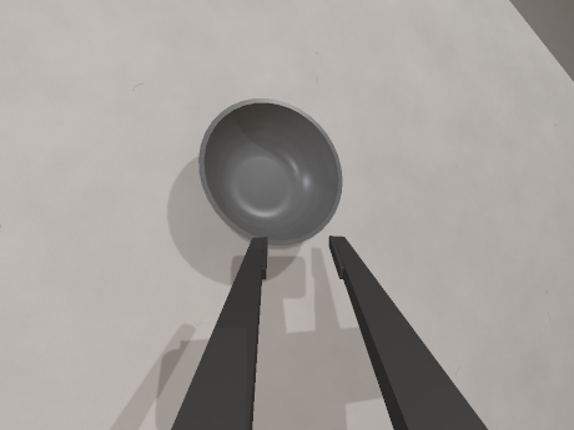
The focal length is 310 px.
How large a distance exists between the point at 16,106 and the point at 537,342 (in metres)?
0.436

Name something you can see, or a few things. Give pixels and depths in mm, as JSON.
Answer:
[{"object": "bowl", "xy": [270, 171], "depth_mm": 213}]

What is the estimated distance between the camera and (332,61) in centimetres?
25.9

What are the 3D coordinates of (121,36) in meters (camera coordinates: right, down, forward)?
(-0.105, -0.112, 0.195)

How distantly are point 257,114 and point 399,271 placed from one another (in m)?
0.160

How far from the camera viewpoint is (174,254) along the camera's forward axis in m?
0.181

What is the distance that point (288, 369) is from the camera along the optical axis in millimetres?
195

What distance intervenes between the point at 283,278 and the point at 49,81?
181mm

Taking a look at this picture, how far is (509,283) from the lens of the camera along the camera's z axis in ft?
0.958

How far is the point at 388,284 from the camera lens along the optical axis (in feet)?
0.781

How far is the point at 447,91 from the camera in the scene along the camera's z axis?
0.310 meters

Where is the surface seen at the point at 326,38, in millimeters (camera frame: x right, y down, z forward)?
(32, -146, 262)

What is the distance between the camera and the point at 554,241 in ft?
1.087

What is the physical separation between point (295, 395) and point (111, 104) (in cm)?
21.3

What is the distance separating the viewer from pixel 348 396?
20.7cm
